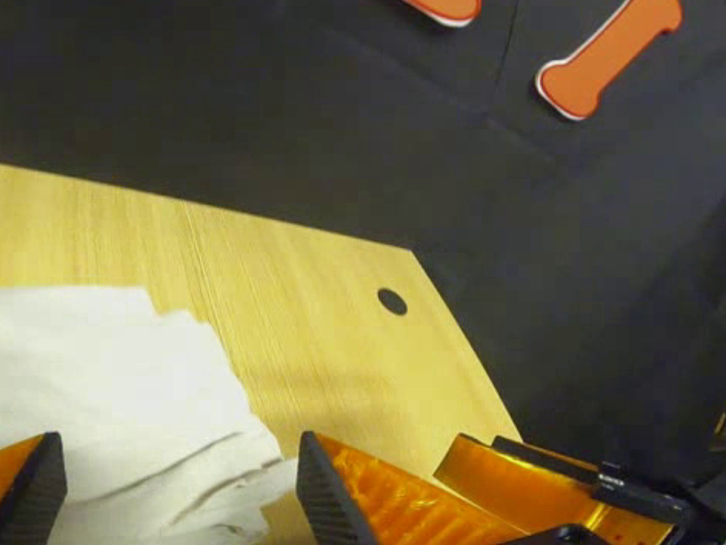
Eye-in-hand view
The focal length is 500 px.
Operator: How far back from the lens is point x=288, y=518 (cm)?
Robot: Around 31.9 cm.
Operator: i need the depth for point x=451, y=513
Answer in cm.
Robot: Around 11.5 cm.
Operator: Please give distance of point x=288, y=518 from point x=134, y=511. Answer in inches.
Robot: Around 4.5 in.
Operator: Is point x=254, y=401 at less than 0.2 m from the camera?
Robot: No.
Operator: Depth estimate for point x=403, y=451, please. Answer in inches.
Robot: Around 16.4 in.
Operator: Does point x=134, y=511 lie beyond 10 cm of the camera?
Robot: Yes.
